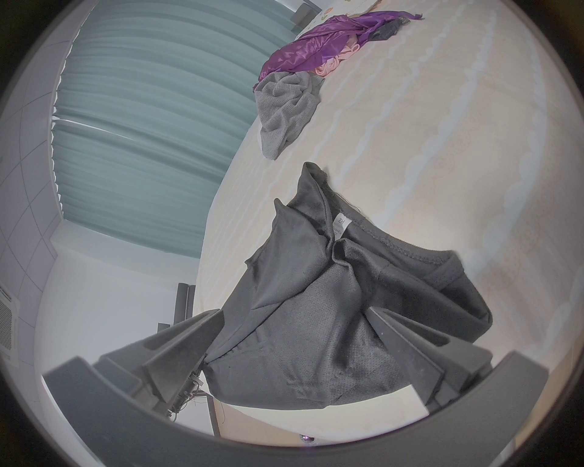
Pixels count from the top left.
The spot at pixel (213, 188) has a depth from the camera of 1597 millimeters.
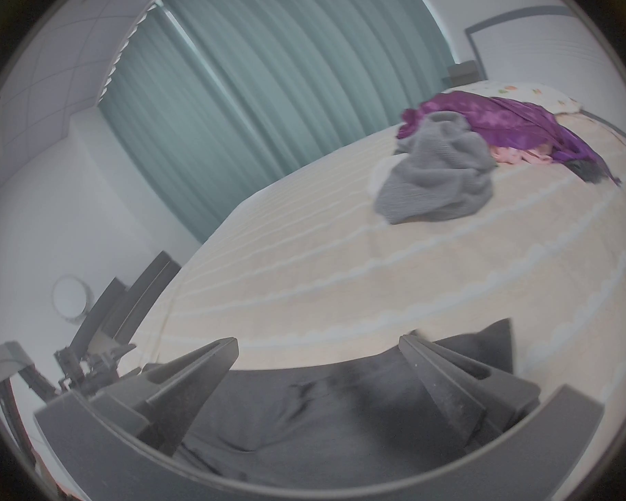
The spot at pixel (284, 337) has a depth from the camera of 201 millimeters.
